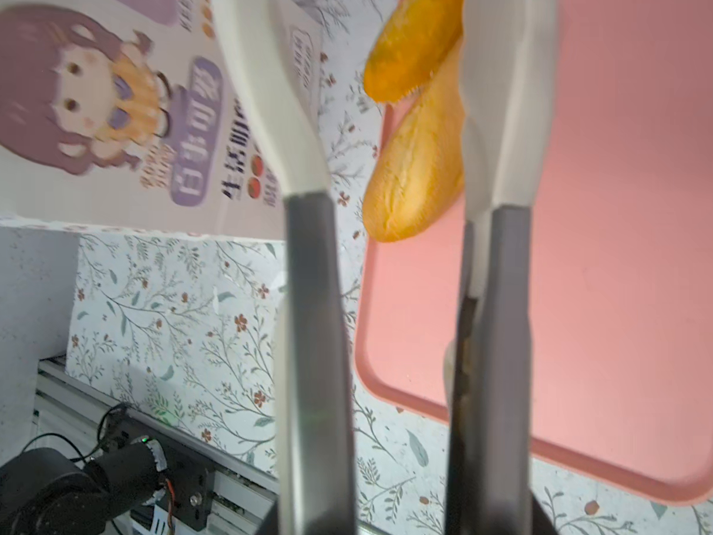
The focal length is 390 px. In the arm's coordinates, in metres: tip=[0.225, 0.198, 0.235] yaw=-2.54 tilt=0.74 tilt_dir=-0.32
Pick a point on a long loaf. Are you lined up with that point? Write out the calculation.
Long loaf: pixel (417, 165)
Going straight down, the gripper lands at: (403, 458)
Gap right in the image ~ -0.079 m, after correcting for the viewing angle (in raw pixels, the point is right of the landing spot)
Gap up in the image ~ 0.118 m
Image right, in the arm's axes = (cos(yaw), sin(yaw)) = (cos(-2.54), sin(-2.54)) = (-0.824, -0.566)
Image up, in the arm's axes = (-sin(yaw), cos(yaw)) = (0.566, -0.824)
Move = gap right * image right + gap up * image up = -0.079 * (-0.824, -0.566) + 0.118 * (0.566, -0.824) = (0.132, -0.053) m
Target = tip + move = (0.225, 0.198) + (0.132, -0.053) = (0.357, 0.145) m
Length of the move = sqrt(0.132**2 + (-0.053)**2) = 0.142 m
Lined up (within 0.02 m)? 0.142 >= 0.02, so no
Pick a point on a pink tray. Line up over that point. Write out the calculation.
Pink tray: pixel (641, 197)
Going straight down, the gripper lands at: (403, 458)
Gap right in the image ~ 0.063 m
Gap up in the image ~ 0.092 m
Image right, in the arm's axes = (cos(yaw), sin(yaw)) = (cos(-2.54), sin(-2.54)) = (-0.824, -0.566)
Image up, in the arm's axes = (-sin(yaw), cos(yaw)) = (0.566, -0.824)
Move = gap right * image right + gap up * image up = 0.063 * (-0.824, -0.566) + 0.092 * (0.566, -0.824) = (0.000, -0.111) m
Target = tip + move = (0.225, 0.198) + (0.000, -0.111) = (0.225, 0.087) m
Length of the move = sqrt(0.000**2 + (-0.111)**2) = 0.111 m
Lined up before the move (within 0.02 m)? 0.111 >= 0.02, so no
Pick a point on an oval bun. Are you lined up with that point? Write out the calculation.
Oval bun: pixel (414, 30)
Going straight down, the gripper lands at: (403, 458)
Gap right in the image ~ -0.079 m, after correcting for the viewing angle (in raw pixels, the point is right of the landing spot)
Gap up in the image ~ 0.213 m
Image right, in the arm's axes = (cos(yaw), sin(yaw)) = (cos(-2.54), sin(-2.54)) = (-0.824, -0.566)
Image up, in the arm's axes = (-sin(yaw), cos(yaw)) = (0.566, -0.824)
Move = gap right * image right + gap up * image up = -0.079 * (-0.824, -0.566) + 0.213 * (0.566, -0.824) = (0.186, -0.131) m
Target = tip + move = (0.225, 0.198) + (0.186, -0.131) = (0.411, 0.067) m
Length of the move = sqrt(0.186**2 + (-0.131)**2) = 0.228 m
Lined up (within 0.02 m)? 0.228 >= 0.02, so no
